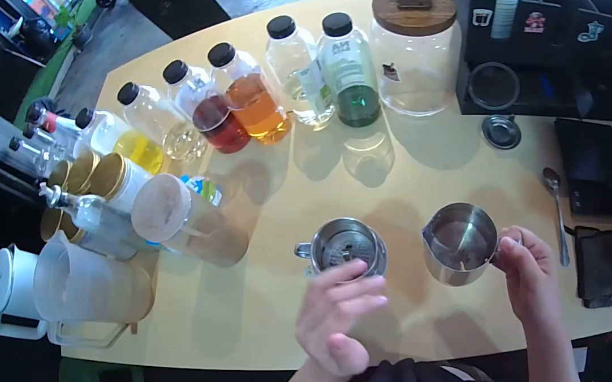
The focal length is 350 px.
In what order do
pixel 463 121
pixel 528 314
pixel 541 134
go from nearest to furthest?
pixel 528 314 → pixel 541 134 → pixel 463 121

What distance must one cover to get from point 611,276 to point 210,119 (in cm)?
76.9

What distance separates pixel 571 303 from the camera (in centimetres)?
40.9

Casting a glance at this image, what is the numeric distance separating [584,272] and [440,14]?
0.46m

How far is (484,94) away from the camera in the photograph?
0.60 metres

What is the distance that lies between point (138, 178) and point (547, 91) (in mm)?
783

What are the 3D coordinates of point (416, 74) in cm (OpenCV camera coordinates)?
(21.0, -24.0, 64.1)

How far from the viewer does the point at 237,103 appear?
1.985 feet

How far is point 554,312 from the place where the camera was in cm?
27.2

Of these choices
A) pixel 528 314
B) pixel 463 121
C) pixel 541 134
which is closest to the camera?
pixel 528 314

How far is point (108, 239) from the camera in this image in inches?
25.56

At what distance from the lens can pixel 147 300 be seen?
620 millimetres

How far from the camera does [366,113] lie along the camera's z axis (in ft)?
2.00

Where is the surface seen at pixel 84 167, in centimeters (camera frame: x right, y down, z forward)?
(-43.1, -6.6, 57.7)

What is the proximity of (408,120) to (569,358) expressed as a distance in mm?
481

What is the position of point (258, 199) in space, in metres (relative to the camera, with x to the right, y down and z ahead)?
(-0.087, 0.015, 0.633)

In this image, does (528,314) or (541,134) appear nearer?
(528,314)

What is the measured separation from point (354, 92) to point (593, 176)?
456 millimetres

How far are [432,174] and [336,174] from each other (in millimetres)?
165

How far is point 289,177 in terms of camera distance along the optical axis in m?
0.63

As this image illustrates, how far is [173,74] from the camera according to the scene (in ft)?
1.65
